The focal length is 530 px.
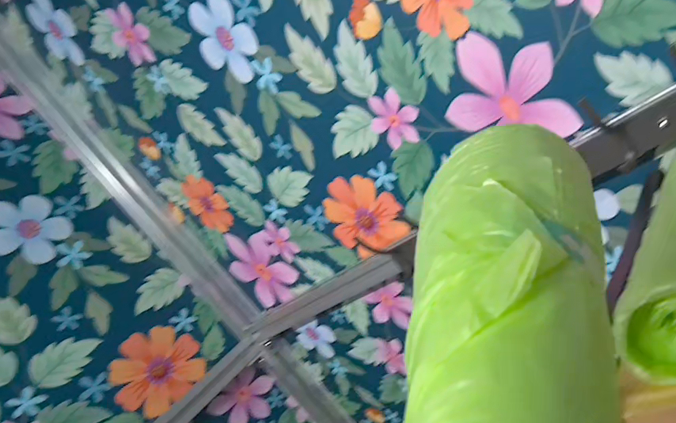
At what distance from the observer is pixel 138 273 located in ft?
3.019

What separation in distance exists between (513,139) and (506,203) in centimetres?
2.2

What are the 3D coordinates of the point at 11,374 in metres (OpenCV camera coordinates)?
(-0.383, 0.193, 0.805)

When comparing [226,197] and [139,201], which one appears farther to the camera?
[139,201]

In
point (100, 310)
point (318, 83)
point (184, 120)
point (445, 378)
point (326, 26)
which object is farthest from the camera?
point (100, 310)

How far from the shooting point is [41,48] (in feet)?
2.870

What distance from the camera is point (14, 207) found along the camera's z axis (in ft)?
2.881

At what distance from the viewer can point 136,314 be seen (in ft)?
2.945

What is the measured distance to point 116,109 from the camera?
844 millimetres

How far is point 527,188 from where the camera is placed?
10.8cm

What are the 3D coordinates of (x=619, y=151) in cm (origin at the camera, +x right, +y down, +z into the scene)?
(22.8, -4.7, 39.3)

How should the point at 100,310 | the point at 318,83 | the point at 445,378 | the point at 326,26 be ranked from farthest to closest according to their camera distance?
the point at 100,310
the point at 318,83
the point at 326,26
the point at 445,378

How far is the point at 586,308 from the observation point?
9.2cm

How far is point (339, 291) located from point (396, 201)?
0.535 ft

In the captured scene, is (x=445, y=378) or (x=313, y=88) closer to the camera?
(x=445, y=378)

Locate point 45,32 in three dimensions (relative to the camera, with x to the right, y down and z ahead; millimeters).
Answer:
(-357, -215, 852)

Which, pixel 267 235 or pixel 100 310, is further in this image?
pixel 100 310

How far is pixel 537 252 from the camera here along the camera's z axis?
0.310 ft

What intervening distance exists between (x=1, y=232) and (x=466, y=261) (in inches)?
34.60

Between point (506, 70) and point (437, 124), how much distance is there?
0.096 metres

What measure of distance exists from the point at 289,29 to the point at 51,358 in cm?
53.0

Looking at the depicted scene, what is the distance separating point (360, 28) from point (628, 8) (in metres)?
0.254

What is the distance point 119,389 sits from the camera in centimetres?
85.1
